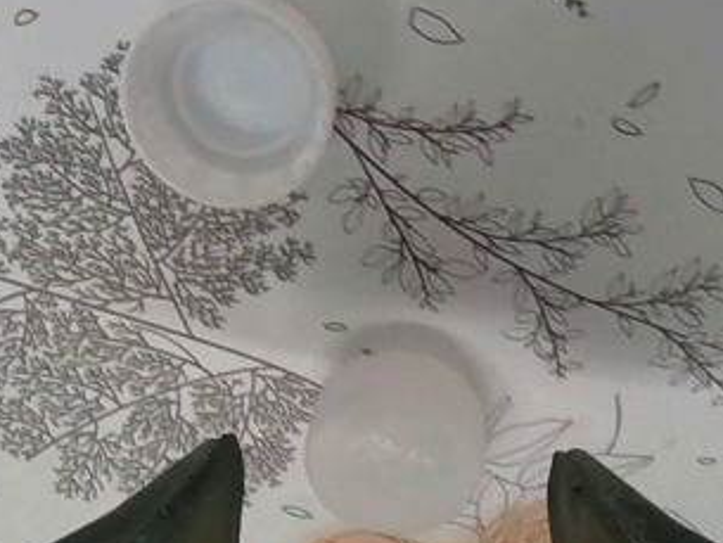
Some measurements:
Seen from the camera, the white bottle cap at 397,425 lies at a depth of 6.8 inches.
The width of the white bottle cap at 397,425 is 1.3 inches.
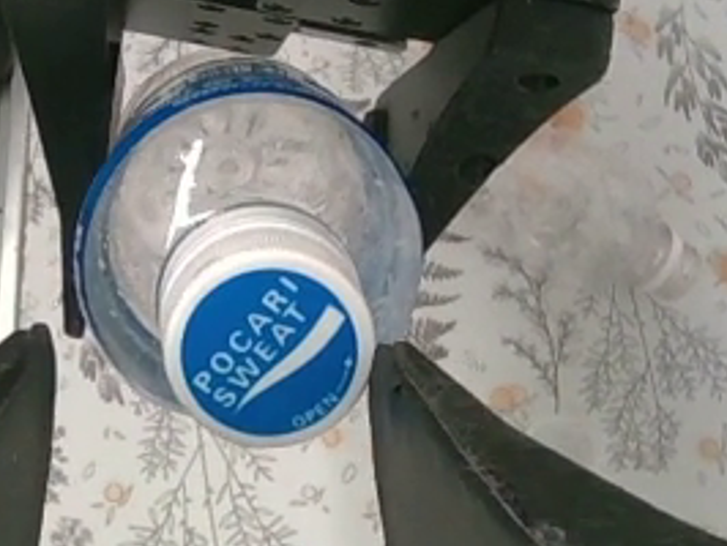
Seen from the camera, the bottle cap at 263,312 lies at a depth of 5.7 inches.
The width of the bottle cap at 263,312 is 1.1 inches.
